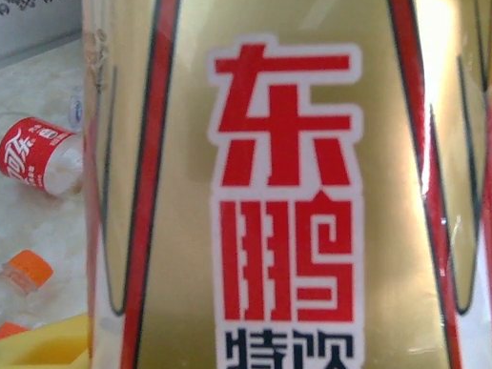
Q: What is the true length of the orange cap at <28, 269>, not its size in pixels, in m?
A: Approx. 0.030 meters.
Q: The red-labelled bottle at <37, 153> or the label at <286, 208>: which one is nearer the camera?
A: The label.
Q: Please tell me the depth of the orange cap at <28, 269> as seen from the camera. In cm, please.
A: Approx. 28.1 centimeters.
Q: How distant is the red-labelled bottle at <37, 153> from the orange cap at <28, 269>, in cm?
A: Approx. 10.5 centimeters.
